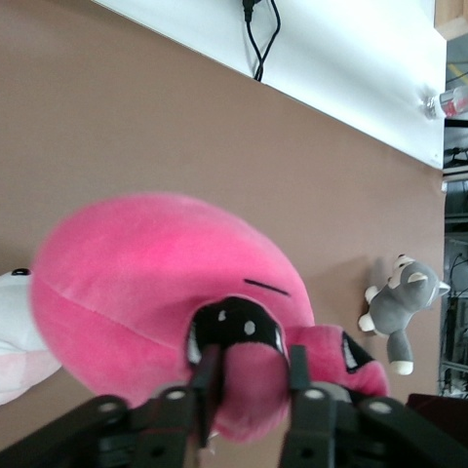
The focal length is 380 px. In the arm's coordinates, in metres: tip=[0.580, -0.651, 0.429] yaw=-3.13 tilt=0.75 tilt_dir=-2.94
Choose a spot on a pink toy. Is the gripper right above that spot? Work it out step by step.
Pink toy: pixel (146, 278)
Going straight down, the gripper lands at: (47, 300)
Offset right in the image ≈ -0.027 m (measured parallel to the ground, though from here the point appears right of the landing spot)
Offset up in the image ≈ 0.044 m
Image right, in the arm's axes = (cos(yaw), sin(yaw)) = (cos(-3.13), sin(-3.13)) = (-1.000, -0.012)
Image up, in the arm's axes = (-sin(yaw), cos(yaw)) = (0.012, -1.000)
Move = offset right * image right + offset up * image up = -0.027 * (-1.000, -0.012) + 0.044 * (0.012, -1.000) = (0.028, -0.044) m
Target = tip + move = (0.580, -0.651) + (0.028, -0.044) = (0.608, -0.695) m
Distance to move = sqrt(0.028^2 + (-0.044)^2) = 0.052 m
Lined up (within 0.02 m)? 0.052 >= 0.02, so no
